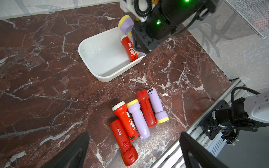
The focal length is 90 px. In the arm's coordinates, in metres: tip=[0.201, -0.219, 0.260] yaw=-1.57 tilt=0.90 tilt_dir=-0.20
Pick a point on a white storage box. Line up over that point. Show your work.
White storage box: pixel (102, 58)
Going straight down, the gripper lands at: (117, 130)
Offset right in the image ≈ -0.077 m
Offset up in the image ≈ 0.257 m
Image right, in the arm's axes = (cos(yaw), sin(yaw)) = (cos(-1.57), sin(-1.57)) = (0.001, -1.000)
Image up, in the arm's axes = (-sin(yaw), cos(yaw)) = (1.000, 0.001)
Move = offset right · image right + offset up · image up = -0.077 · (0.001, -1.000) + 0.257 · (1.000, 0.001) = (0.257, 0.077) m
Target = tip + move = (0.201, -0.219) + (0.257, 0.077) = (0.458, -0.142) m
Length of the move = √(0.257² + 0.077²) = 0.268 m
Already lined up (within 0.02 m)? 0.268 ≥ 0.02, so no
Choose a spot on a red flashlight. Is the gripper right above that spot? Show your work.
Red flashlight: pixel (130, 48)
Going straight down, the gripper lands at: (117, 130)
Offset right in the image ≈ 0.037 m
Offset up in the image ≈ 0.297 m
Image right, in the arm's axes = (cos(yaw), sin(yaw)) = (cos(-1.57), sin(-1.57)) = (0.001, -1.000)
Image up, in the arm's axes = (-sin(yaw), cos(yaw)) = (1.000, 0.001)
Move = offset right · image right + offset up · image up = 0.037 · (0.001, -1.000) + 0.297 · (1.000, 0.001) = (0.297, -0.037) m
Target = tip + move = (0.201, -0.219) + (0.297, -0.037) = (0.498, -0.256) m
Length of the move = √(0.297² + (-0.037)²) = 0.299 m
Lined up (within 0.02 m)? 0.299 ≥ 0.02, so no
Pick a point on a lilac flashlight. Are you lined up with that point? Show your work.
Lilac flashlight: pixel (126, 24)
Going straight down, the gripper lands at: (117, 130)
Offset right in the image ≈ 0.001 m
Offset up in the image ≈ 0.278 m
Image right, in the arm's axes = (cos(yaw), sin(yaw)) = (cos(-1.57), sin(-1.57)) = (0.001, -1.000)
Image up, in the arm's axes = (-sin(yaw), cos(yaw)) = (1.000, 0.001)
Move = offset right · image right + offset up · image up = 0.001 · (0.001, -1.000) + 0.278 · (1.000, 0.001) = (0.278, -0.001) m
Target = tip + move = (0.201, -0.219) + (0.278, -0.001) = (0.479, -0.220) m
Length of the move = √(0.278² + (-0.001)²) = 0.278 m
Lined up (within 0.02 m)? 0.278 ≥ 0.02, so no
